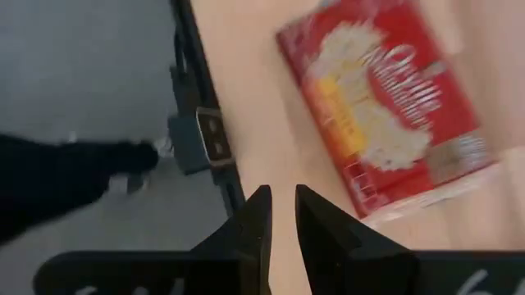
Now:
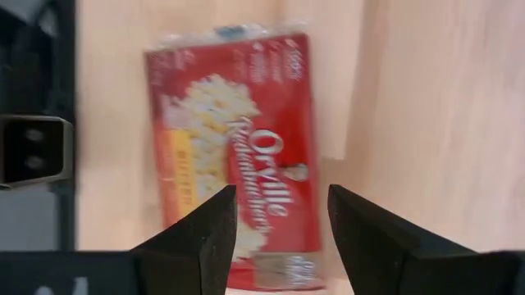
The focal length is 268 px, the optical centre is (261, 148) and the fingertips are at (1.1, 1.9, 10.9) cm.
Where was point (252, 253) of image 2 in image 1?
[423, 152]
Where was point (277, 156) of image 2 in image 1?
[414, 61]
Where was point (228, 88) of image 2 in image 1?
[354, 29]
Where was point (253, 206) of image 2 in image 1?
[409, 111]
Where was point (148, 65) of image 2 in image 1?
[280, 43]
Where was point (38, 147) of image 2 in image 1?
[214, 137]
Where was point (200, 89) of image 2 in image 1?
[331, 40]
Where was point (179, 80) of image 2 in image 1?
[312, 41]
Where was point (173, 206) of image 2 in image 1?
[341, 142]
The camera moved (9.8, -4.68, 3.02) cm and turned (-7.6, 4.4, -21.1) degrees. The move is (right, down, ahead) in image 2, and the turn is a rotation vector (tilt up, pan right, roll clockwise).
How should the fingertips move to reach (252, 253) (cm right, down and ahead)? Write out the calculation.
Match in image 1: (423, 152)
Lens distortion: small
Corrected for the turn = (423, 152) rotated by (7.6, -4.4, 21.1) degrees = (390, 170)
Disparity in x = 390 - 252 = 138 px
Pixels from centre = 390 - 261 = 129 px
Depth = (focal length * move right - pixels from centre * move ahead) / disparity = (268 * 9.8 - 129 * 3.02) / 138 = (2626.4 - 389.58) / 138 = 2236.82 / 138 = 16.2 cm
Right of the camera = (x - centre x) * depth / focal length = (252 - 261) * 16.2 / 268 = -0.5 cm
Down from the camera = (y - centre y) * depth / focal length = (253 - 148) * 16.2 / 268 = 6.3 cm
Offset = (right, down, depth) - fingertips = (-0.5, 6.3, 16.2) - (1.1, 1.9, 10.9) = (-1.6, 4.4, 5.3) cm
Between the fingers? no
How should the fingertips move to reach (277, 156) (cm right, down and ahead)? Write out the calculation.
Match in image 1: (414, 61)
Lens distortion: small
Corrected for the turn = (414, 61) rotated by (7.6, -4.4, 21.1) degrees = (420, 84)
Disparity in x = 420 - 277 = 143 px
Pixels from centre = 420 - 261 = 159 px
Depth = (focal length * move right - pixels from centre * move ahead) / disparity = (268 * 9.8 - 159 * 3.02) / 143 = (2626.4 - 480.18) / 143 = 2146.22 / 143 = 15.0 cm
Right of the camera = (x - centre x) * depth / focal length = (277 - 261) * 15.0 / 268 = 0.9 cm
Down from the camera = (y - centre y) * depth / focal length = (156 - 148) * 15.0 / 268 = 0.4 cm
Offset = (right, down, depth) - fingertips = (0.9, 0.4, 15.0) - (1.1, 1.9, 10.9) = (-0.2, -1.5, 4.1) cm
Between the fingers? no
